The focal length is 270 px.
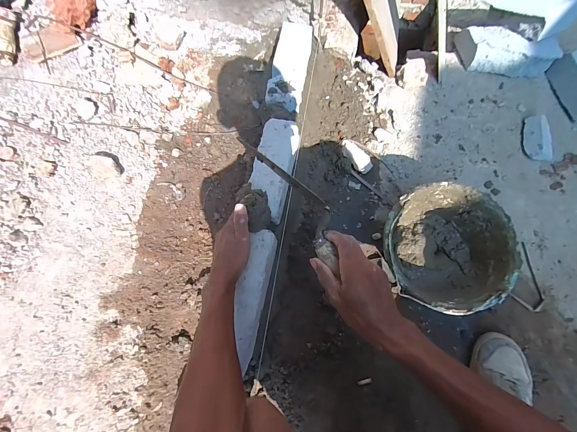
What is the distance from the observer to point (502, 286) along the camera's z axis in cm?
50.9

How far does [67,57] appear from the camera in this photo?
723 millimetres

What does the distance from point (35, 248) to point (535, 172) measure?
1.253 meters

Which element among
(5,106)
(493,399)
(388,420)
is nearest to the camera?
(493,399)

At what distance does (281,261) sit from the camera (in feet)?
2.108

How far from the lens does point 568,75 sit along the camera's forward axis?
2.464 feet

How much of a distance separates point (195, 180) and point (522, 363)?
33.25 inches

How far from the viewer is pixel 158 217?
69.5 cm

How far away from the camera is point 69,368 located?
0.567 m

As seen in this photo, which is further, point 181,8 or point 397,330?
point 181,8

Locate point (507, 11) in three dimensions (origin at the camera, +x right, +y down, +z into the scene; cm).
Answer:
(58.8, -55.0, 73.7)

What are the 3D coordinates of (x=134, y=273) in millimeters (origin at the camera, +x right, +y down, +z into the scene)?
(-358, 134, 637)

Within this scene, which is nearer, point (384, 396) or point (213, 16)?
point (384, 396)

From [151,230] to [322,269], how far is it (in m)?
0.495

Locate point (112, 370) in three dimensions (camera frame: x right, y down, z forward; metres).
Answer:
(-0.369, 0.323, 0.575)

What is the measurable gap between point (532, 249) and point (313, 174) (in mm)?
571

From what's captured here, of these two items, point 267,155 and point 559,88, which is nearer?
point 267,155

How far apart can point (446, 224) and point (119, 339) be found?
0.788 meters

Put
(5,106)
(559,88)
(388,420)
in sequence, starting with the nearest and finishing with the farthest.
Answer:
(388,420) < (5,106) < (559,88)

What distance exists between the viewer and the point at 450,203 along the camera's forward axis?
60.2 centimetres

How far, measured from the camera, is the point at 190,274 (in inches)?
25.81

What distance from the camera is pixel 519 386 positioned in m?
0.543

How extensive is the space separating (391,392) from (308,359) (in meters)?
0.201
